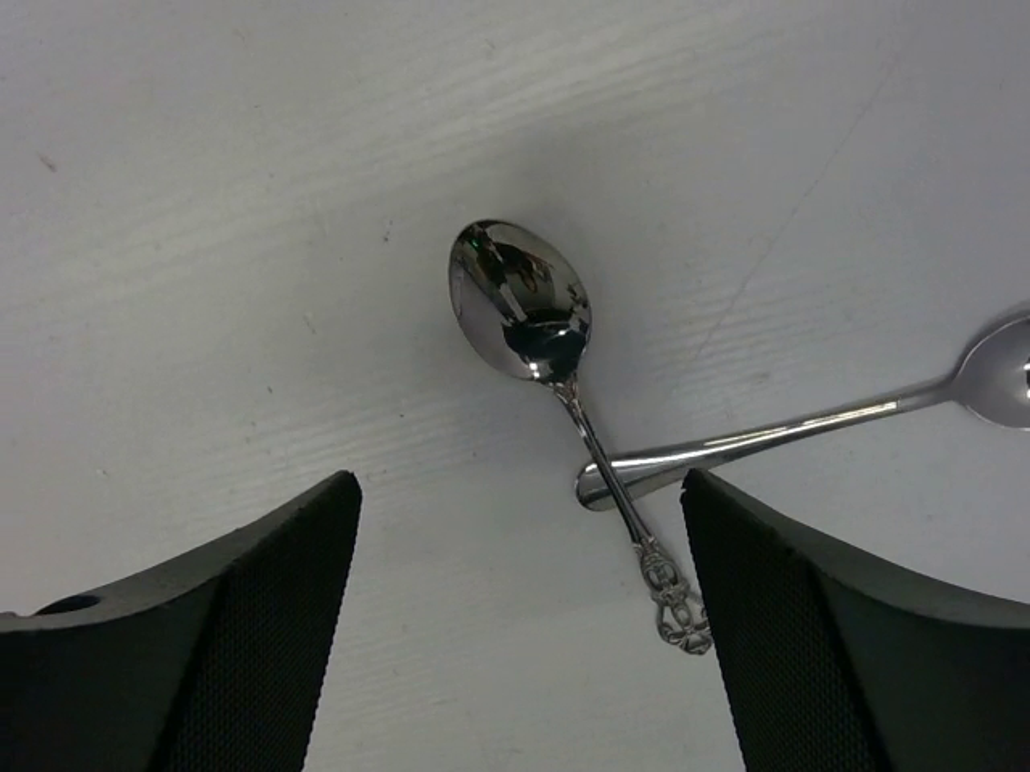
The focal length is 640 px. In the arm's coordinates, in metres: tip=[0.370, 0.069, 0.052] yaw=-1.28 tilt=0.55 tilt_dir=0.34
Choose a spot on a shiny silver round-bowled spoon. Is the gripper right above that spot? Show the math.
Shiny silver round-bowled spoon: at (520, 304)
Spot straight below the gripper: (527, 407)
Gap right in the picture ≈ -0.002 m
Gap up in the picture ≈ 0.036 m
Picture right, in the arm's axes = (cos(yaw), sin(yaw)) = (cos(-1.28), sin(-1.28)) = (0.287, -0.958)
Picture up, in the arm's axes = (-sin(yaw), cos(yaw)) = (0.958, 0.287)
Move = gap right * picture right + gap up * picture up = -0.002 * (0.287, -0.958) + 0.036 * (0.958, 0.287) = (0.034, 0.012) m
New position = tip + move = (0.370, 0.069) + (0.034, 0.012) = (0.404, 0.081) m
Distance to move = sqrt(0.034^2 + 0.012^2) = 0.036 m
Lined up (within 0.02 m)? 0.036 >= 0.02, so no
